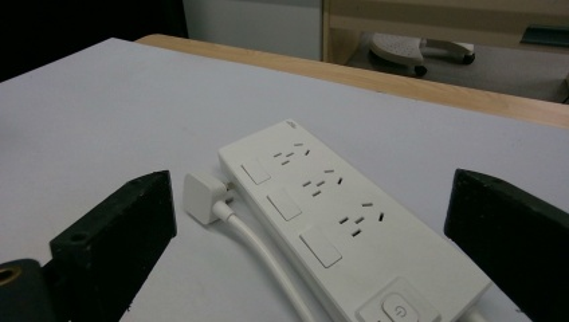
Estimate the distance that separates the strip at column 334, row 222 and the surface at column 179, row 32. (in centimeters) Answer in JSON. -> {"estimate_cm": 148.7}
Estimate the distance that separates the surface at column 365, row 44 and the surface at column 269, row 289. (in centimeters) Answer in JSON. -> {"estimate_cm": 202.3}
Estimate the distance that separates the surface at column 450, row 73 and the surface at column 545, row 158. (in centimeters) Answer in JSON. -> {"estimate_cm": 163.6}
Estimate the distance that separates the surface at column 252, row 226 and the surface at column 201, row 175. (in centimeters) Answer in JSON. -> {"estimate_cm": 5.8}
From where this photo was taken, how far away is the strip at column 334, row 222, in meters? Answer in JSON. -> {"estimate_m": 0.204}
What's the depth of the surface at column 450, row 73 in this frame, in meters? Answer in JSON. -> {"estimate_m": 1.659}
